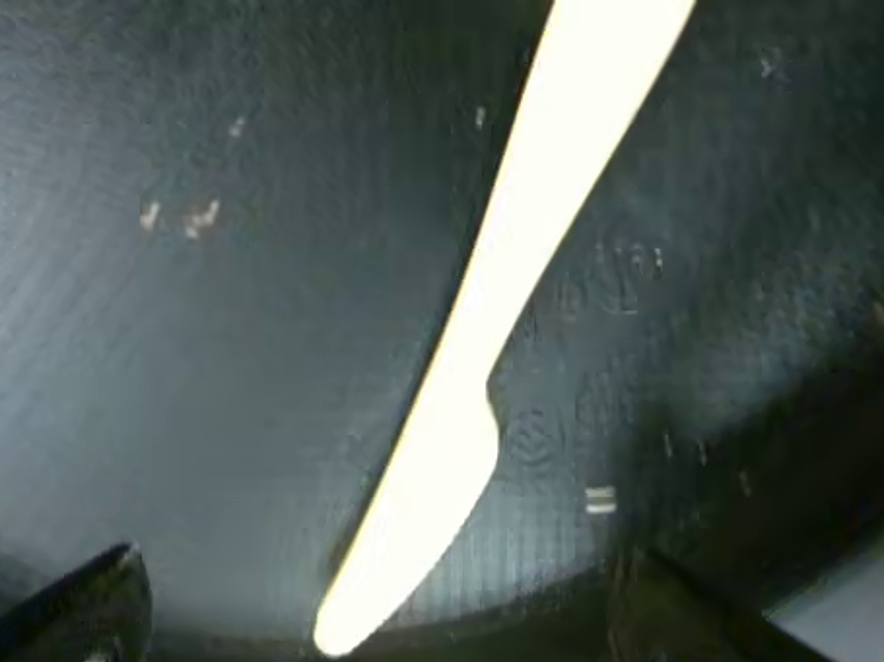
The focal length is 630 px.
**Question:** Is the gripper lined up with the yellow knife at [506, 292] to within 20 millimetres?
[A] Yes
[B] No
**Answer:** B

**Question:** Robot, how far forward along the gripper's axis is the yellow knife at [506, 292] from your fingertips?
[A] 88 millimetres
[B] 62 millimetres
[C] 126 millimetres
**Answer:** B

